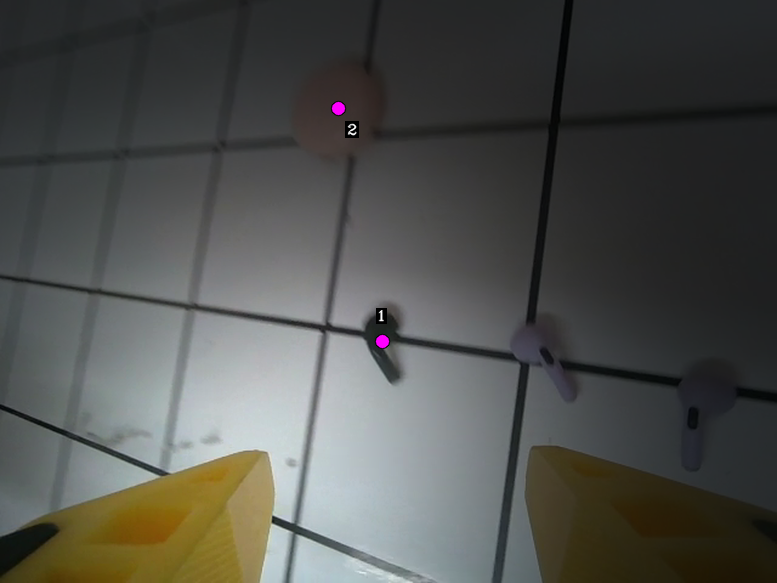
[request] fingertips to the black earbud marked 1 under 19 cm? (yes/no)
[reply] Yes.
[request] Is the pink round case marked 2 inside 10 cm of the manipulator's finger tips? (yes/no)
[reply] No.
